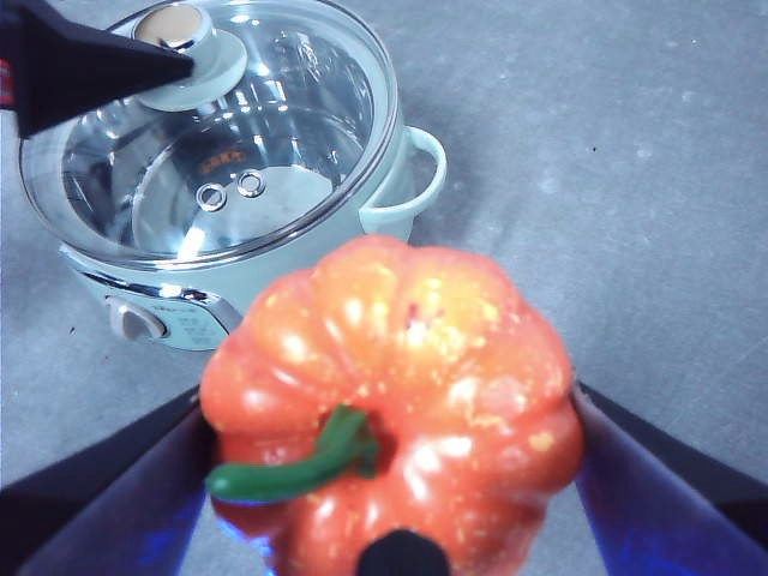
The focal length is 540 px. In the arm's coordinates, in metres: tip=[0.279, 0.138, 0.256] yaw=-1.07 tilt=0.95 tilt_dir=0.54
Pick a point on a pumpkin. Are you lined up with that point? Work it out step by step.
Pumpkin: pixel (396, 420)
Where the gripper would land, going straight down: (393, 390)
Gap right in the image: about 0.002 m
Gap up in the image: about -0.017 m
Image right, in the arm's axes = (cos(yaw), sin(yaw)) = (cos(-1.07), sin(-1.07)) = (0.480, -0.877)
Image up, in the arm's axes = (-sin(yaw), cos(yaw)) = (0.877, 0.480)
Move = gap right * image right + gap up * image up = 0.002 * (0.480, -0.877) + (-0.017) * (0.877, 0.480) = (-0.014, -0.010) m
Target = tip + move = (0.279, 0.138) + (-0.014, -0.010) = (0.265, 0.128) m
Distance to move = sqrt((-0.014)^2 + (-0.010)^2) = 0.017 m
Lined up (within 0.02 m)? 0.017 < 0.02, so yes
